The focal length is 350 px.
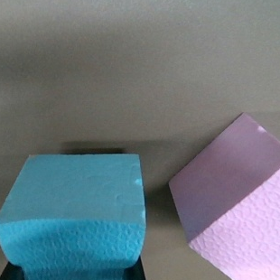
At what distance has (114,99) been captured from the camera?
0.192 m

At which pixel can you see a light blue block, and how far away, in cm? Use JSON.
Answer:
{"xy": [69, 195], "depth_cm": 14.0}

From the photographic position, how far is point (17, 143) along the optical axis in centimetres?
19.6

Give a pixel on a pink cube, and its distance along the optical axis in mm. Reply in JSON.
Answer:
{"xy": [273, 223], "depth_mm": 154}

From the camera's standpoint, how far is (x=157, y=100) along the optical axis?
0.637 feet

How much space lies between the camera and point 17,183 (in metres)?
0.149

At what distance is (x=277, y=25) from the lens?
185 mm

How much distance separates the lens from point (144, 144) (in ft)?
0.667

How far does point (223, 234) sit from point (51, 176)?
0.260 feet

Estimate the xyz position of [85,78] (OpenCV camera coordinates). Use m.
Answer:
(-0.030, -0.033, 0.186)

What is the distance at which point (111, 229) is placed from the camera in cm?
12.7

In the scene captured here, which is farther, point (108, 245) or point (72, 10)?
point (72, 10)

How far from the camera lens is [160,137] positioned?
20.2 cm

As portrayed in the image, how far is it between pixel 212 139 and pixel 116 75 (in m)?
0.066

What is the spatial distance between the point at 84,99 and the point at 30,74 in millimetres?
32

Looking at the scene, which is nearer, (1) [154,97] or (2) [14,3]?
(2) [14,3]

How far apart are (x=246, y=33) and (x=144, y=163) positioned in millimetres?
88

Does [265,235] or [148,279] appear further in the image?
[148,279]

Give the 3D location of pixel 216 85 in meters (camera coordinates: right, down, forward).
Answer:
(0.040, -0.029, 0.194)
